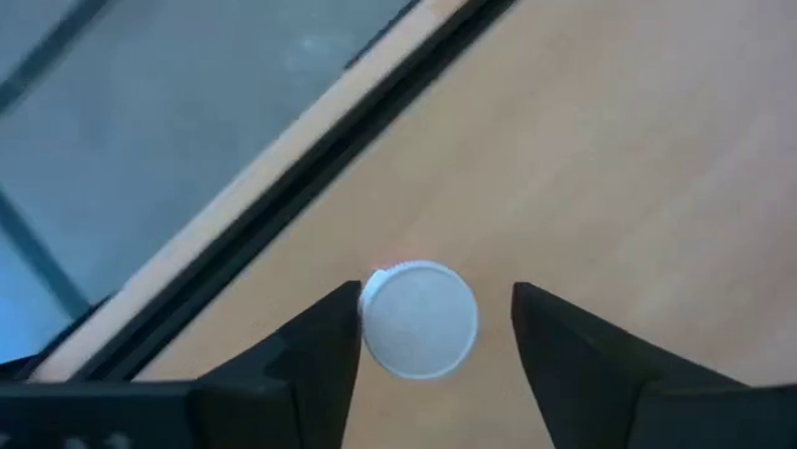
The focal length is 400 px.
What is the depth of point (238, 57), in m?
1.09
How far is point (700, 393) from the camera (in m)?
0.05
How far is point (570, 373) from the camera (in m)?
0.07
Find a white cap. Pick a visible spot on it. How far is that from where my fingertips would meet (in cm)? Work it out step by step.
Where the fingertips would meet: at (439, 298), depth ≈ 11.0 cm
White cap: at (419, 311), depth ≈ 9.0 cm
Ahead = object depth - fingertip depth = 9.0 - 11.0 = -2.0 cm
Right of the fingertips ≈ -0.6 cm
Down from the fingertips ≈ -0.1 cm
Distance = √(ahead² + right² + down²) = √((-2.0)² + (-0.6)² + (-0.1)²) = 2.1 cm
